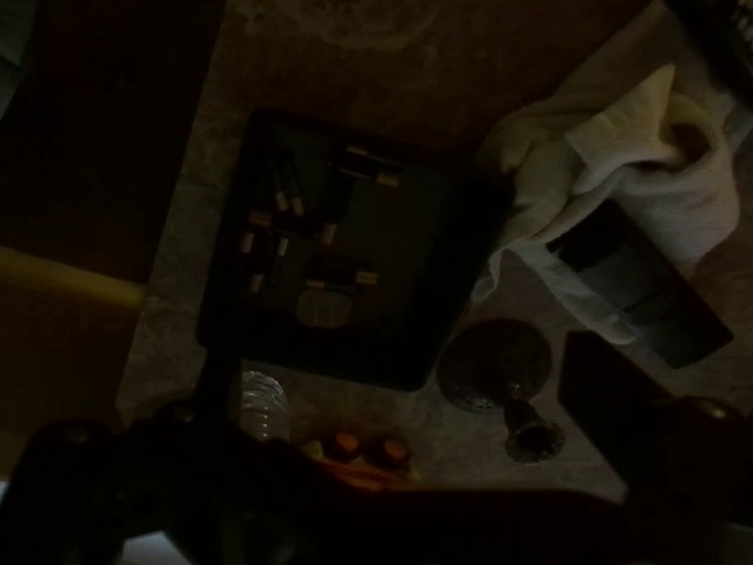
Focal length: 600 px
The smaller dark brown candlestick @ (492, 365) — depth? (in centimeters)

47.9 cm.

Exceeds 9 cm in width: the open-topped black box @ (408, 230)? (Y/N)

Y.

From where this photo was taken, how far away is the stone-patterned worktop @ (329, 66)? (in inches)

15.1 in.

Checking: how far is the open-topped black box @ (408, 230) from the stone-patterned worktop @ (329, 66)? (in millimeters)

128 mm.

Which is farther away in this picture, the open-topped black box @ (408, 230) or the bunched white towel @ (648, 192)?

The open-topped black box.

